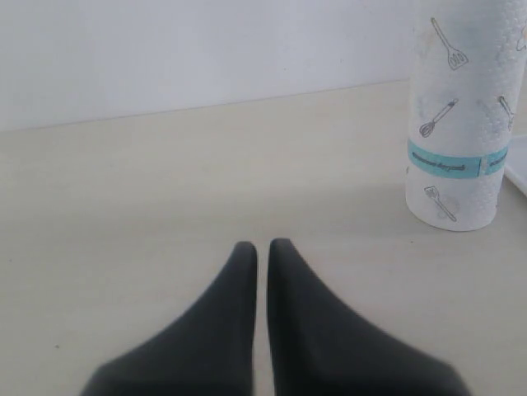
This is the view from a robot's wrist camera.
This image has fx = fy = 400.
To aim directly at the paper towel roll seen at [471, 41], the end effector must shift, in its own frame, up.
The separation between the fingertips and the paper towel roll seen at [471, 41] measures 24.9 cm.
